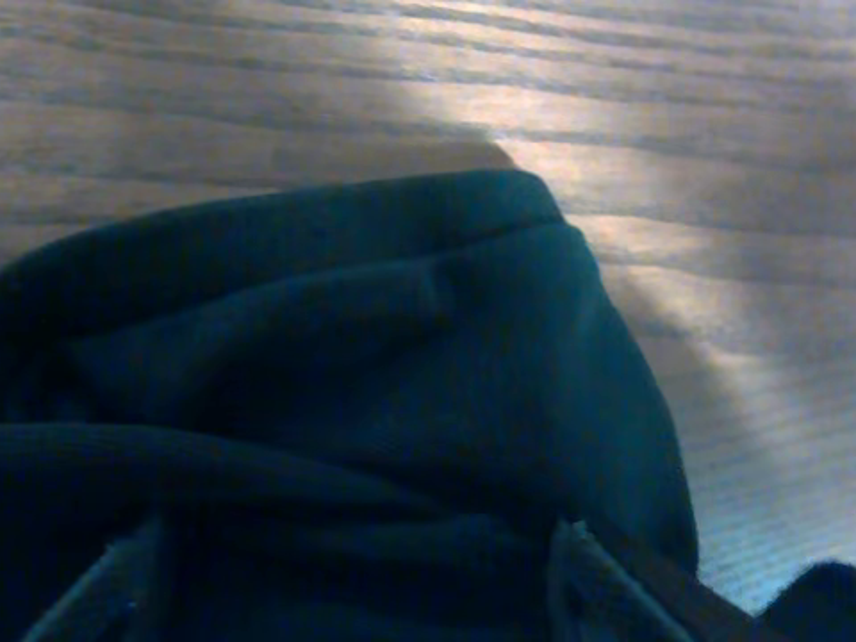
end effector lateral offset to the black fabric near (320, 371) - left by 4 mm
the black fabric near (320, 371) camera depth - 113 mm
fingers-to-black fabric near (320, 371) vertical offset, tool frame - up by 14 mm
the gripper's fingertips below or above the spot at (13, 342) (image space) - below
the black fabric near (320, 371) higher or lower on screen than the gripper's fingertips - higher
